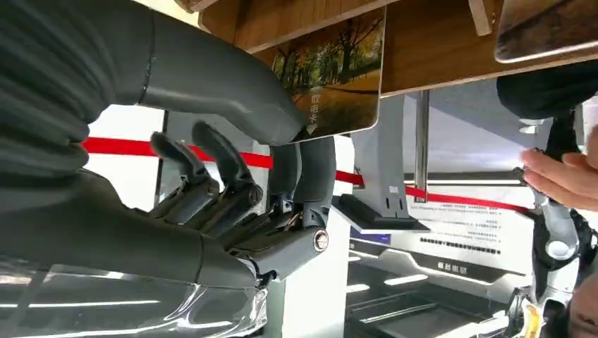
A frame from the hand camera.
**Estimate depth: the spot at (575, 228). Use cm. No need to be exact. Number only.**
135

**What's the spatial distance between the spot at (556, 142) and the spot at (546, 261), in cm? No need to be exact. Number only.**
60

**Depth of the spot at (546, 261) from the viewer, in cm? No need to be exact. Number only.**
145

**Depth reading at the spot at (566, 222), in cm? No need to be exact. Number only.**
136

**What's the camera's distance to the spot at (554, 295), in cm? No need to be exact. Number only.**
138

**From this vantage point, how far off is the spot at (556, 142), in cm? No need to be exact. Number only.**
154

